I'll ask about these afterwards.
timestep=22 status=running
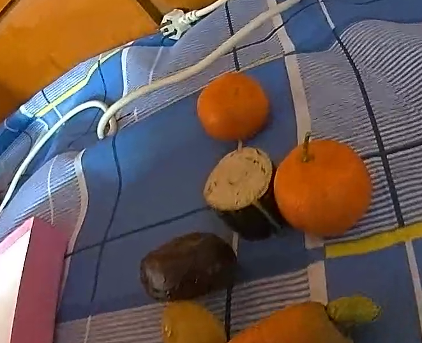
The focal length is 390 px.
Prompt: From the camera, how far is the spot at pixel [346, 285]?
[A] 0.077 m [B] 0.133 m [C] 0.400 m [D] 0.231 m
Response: [B]

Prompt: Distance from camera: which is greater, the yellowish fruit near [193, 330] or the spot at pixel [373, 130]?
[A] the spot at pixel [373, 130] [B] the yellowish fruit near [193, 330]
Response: [A]

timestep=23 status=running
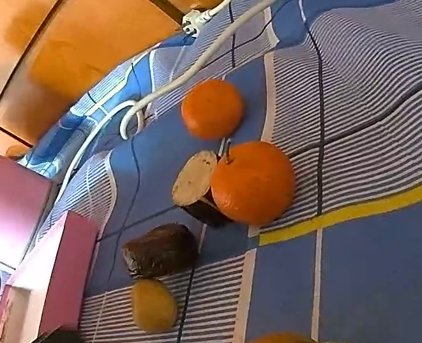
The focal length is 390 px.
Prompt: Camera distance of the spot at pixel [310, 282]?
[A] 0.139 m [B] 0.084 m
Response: [A]

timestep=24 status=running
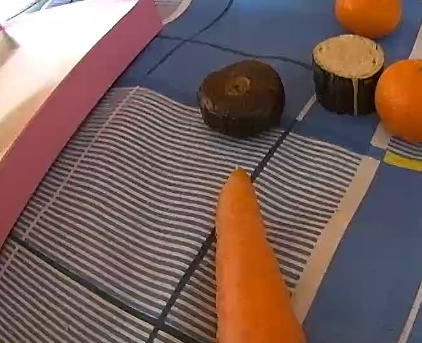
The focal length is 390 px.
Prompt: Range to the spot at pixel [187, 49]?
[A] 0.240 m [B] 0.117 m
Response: [A]

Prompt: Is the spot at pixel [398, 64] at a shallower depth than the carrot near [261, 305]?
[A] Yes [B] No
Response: [B]

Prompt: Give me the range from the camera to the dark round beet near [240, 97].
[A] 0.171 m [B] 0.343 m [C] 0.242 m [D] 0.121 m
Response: [A]

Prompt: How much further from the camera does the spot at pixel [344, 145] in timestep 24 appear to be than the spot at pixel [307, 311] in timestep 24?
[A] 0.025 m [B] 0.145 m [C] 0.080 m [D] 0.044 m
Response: [D]

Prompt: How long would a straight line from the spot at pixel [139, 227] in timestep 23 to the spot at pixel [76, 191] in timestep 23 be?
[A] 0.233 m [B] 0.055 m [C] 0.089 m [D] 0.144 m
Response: [D]

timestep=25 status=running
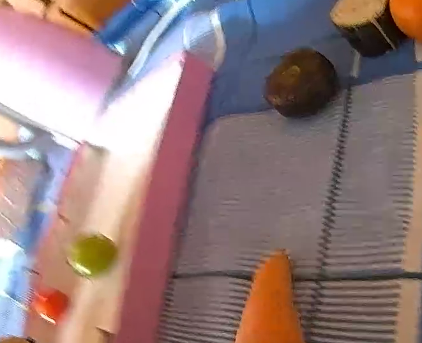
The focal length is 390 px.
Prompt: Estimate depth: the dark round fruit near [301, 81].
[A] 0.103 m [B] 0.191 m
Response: [B]

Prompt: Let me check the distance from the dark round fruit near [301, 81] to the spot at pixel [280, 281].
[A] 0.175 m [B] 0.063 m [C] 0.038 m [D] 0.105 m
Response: [D]

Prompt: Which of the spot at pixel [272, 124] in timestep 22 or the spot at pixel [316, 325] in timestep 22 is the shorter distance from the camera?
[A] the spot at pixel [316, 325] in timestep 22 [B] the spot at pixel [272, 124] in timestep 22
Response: [A]

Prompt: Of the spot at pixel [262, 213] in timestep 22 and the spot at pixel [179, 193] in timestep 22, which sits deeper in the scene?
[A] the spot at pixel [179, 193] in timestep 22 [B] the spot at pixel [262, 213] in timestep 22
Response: [A]

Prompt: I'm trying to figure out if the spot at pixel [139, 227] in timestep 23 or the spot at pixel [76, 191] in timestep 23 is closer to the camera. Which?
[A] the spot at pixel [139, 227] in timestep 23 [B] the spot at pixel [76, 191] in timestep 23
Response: [A]

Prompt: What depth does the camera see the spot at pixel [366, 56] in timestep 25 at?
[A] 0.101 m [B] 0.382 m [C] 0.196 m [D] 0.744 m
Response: [C]

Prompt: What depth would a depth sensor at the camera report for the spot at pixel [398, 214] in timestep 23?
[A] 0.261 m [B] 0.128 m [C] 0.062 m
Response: [B]

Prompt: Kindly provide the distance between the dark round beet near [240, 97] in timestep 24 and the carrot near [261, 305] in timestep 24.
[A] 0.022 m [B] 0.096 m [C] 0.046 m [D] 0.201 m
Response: [B]

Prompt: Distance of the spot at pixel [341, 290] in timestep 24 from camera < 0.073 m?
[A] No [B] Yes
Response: [A]

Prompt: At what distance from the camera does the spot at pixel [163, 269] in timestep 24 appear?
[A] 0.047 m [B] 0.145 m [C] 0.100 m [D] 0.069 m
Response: [B]

